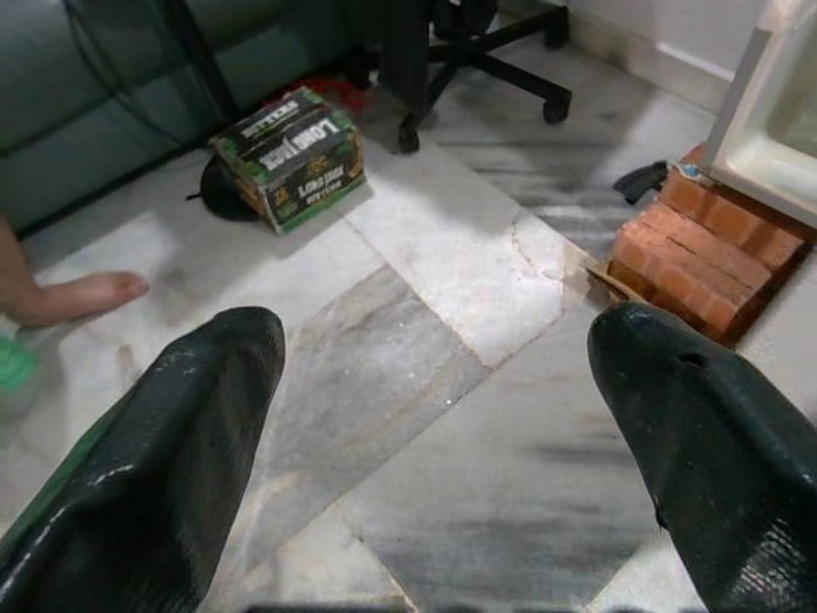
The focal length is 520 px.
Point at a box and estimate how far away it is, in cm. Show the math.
Location: (294, 157)
Edges: (262, 107), (324, 208)
Size in pixels = sqrt((324 - 262)**2 + (208 - 107)**2) = 119 px
Real size ~ 23.3 cm
Depth = focal length * real size / size in pixels = 520 * 23.3 / 119 = 101.8 cm
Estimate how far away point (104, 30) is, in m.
0.956
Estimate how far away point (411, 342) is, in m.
0.901
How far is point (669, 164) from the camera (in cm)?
104.6
